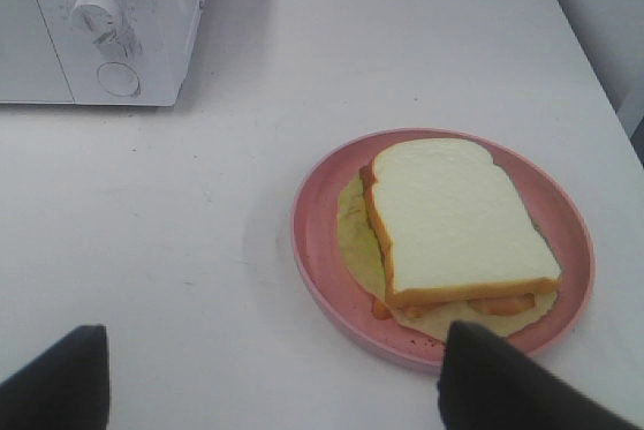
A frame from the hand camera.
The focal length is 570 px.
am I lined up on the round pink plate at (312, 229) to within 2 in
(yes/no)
No.
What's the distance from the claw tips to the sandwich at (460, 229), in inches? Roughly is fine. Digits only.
11
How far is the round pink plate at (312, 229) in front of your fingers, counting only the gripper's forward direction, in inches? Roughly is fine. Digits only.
12
